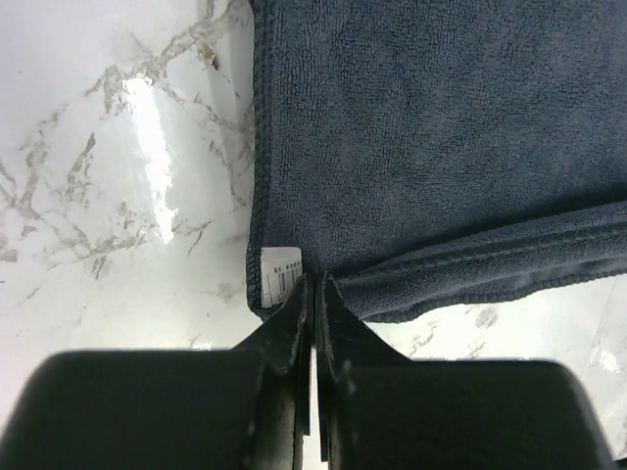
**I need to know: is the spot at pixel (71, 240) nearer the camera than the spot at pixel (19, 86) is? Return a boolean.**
False

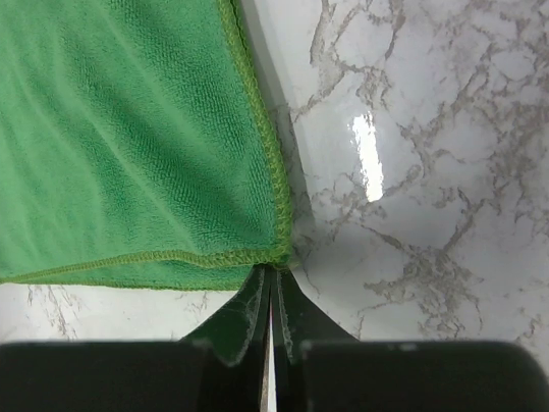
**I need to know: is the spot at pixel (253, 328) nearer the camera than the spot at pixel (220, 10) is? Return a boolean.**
True

